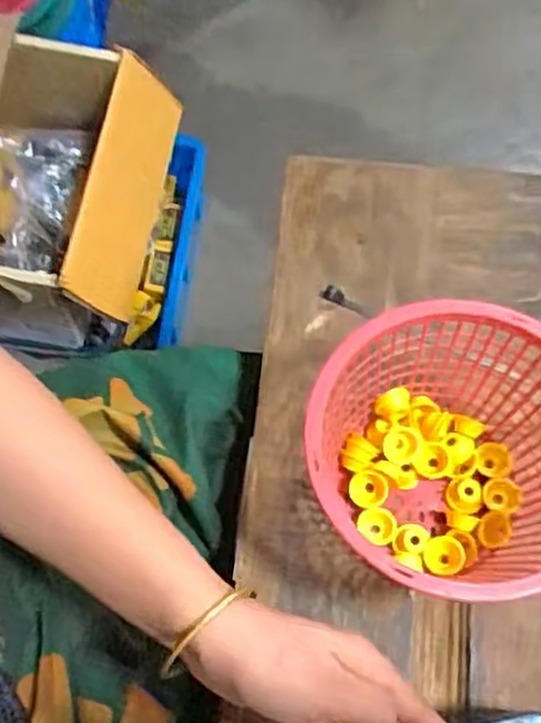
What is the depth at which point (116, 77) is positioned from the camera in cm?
92.5

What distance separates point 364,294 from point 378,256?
4.6 centimetres

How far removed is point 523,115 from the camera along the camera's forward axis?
4.662ft

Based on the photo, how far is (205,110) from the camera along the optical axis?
4.615 feet

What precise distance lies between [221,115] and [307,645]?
3.972 feet

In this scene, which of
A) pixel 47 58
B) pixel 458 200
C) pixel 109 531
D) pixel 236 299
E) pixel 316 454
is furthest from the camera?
pixel 236 299

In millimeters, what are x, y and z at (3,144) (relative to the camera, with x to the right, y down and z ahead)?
(-326, -263, 936)

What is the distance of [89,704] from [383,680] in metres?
0.19

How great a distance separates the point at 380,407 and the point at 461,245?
164 millimetres

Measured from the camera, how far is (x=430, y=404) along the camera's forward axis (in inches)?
20.52

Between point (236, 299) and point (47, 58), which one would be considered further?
point (236, 299)

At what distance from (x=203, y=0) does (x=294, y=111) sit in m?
0.29

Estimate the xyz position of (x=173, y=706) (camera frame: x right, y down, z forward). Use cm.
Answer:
(-6.5, 23.2, 48.9)

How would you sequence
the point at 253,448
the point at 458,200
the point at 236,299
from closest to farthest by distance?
the point at 253,448 < the point at 458,200 < the point at 236,299

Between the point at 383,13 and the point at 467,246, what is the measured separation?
3.193 feet

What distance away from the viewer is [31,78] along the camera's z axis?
0.96m

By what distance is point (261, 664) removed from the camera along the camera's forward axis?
0.33 m

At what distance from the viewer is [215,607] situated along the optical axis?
34.7 centimetres

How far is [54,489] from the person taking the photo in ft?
1.17

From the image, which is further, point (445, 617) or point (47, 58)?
point (47, 58)

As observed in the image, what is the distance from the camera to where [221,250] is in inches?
50.44

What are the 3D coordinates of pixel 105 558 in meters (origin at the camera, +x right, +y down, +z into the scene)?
(-0.079, 0.095, 0.354)

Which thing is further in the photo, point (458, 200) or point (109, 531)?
point (458, 200)
